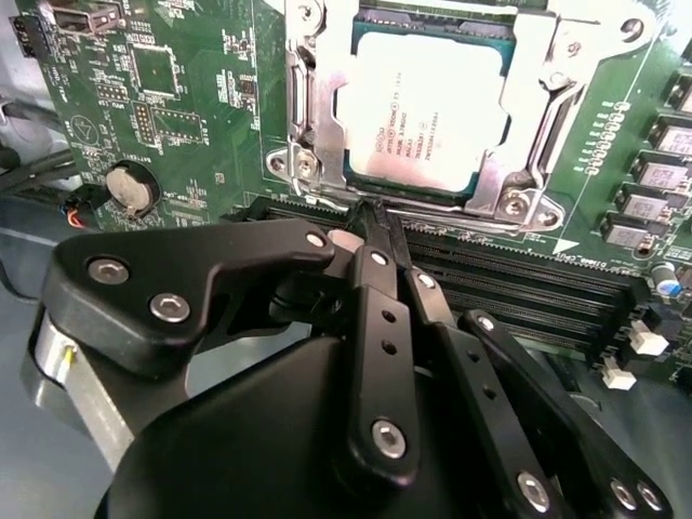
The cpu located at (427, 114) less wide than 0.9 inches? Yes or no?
No.
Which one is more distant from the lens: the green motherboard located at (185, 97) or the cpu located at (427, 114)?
green motherboard
